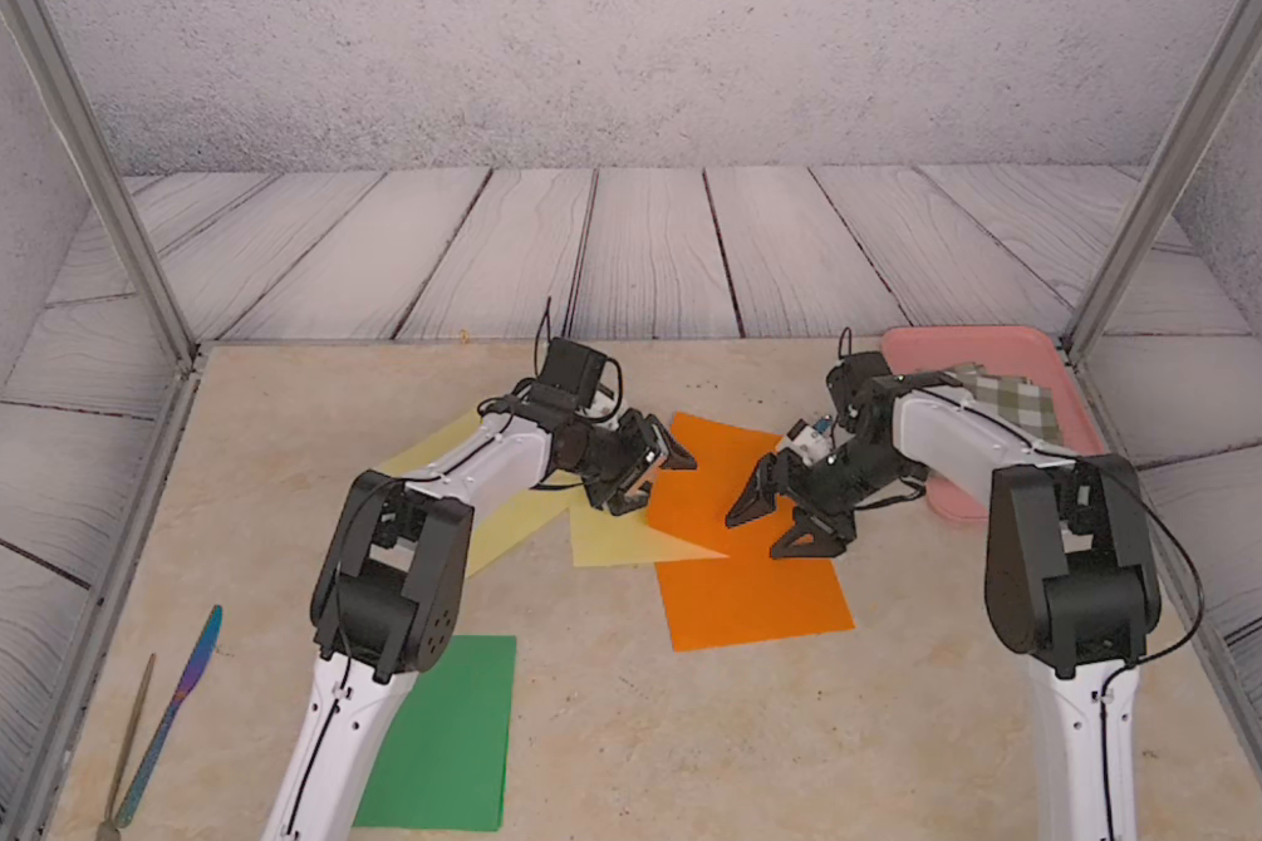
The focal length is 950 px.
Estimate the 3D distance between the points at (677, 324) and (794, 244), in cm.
18.8
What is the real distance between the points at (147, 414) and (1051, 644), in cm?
104.2
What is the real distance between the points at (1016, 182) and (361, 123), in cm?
74.9
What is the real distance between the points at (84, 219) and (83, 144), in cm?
8.4
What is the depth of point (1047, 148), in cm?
106.2
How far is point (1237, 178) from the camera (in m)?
0.98
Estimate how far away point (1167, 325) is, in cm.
110.6
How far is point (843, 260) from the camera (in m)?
1.18
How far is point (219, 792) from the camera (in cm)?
88.1
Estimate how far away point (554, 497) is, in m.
0.99
